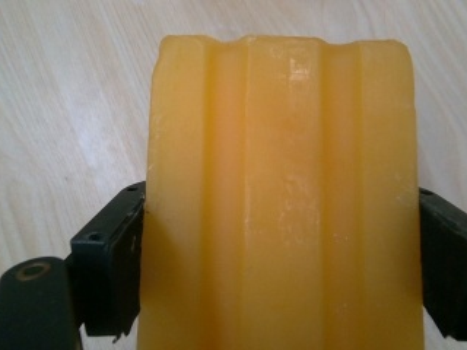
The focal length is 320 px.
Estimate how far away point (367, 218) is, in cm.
7.7
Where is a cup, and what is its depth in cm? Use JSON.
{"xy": [282, 197], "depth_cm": 7.6}
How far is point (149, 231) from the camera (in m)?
0.08
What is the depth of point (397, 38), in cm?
15.7
